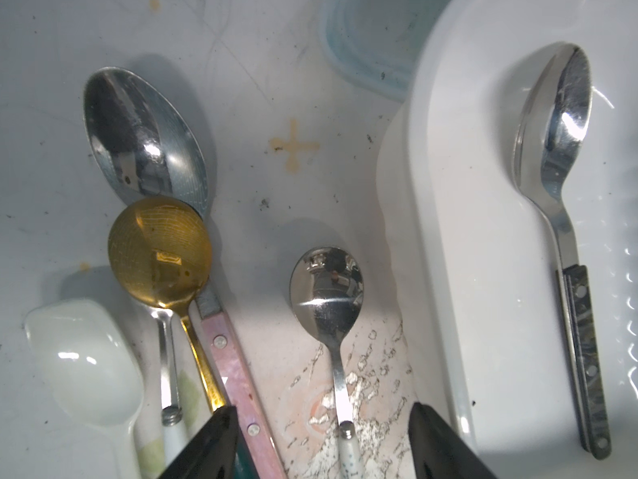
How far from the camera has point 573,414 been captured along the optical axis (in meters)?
0.155

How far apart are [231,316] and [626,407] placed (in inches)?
9.47

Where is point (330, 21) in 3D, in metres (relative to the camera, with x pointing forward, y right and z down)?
(0.133, 0.006, -0.097)

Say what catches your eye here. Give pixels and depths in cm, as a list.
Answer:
- gold-bowled spoon (161, 249): 11.6 cm
- white spoon (87, 367): 12.0 cm
- small silver spoon (326, 287): 11.9 cm
- pink-handled silver spoon (141, 134): 10.6 cm

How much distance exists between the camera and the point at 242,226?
0.442 feet

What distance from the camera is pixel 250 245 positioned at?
13.6 cm

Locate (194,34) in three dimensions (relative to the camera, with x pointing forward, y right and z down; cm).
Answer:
(12.8, -5.6, -8.6)

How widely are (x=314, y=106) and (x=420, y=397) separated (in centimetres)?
15.1

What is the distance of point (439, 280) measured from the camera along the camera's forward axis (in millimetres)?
77

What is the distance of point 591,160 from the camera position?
145 millimetres

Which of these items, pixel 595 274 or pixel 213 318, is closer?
pixel 213 318

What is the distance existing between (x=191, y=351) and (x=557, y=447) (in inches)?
8.52

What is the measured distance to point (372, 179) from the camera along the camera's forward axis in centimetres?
13.9

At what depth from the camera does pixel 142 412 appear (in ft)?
0.444

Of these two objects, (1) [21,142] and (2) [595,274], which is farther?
(2) [595,274]

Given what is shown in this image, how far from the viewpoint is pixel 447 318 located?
78 mm

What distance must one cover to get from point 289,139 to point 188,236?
63 millimetres
